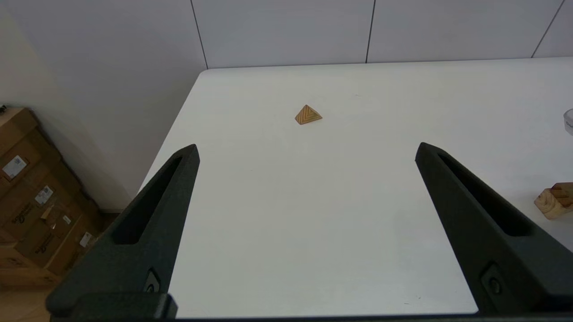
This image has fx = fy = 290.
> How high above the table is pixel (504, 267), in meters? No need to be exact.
0.25
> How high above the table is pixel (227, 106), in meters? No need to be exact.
0.00
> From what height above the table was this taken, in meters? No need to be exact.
0.32
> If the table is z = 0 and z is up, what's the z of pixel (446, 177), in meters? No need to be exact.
0.25
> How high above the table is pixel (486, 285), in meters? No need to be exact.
0.24
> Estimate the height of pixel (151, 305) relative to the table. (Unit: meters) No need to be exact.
0.26
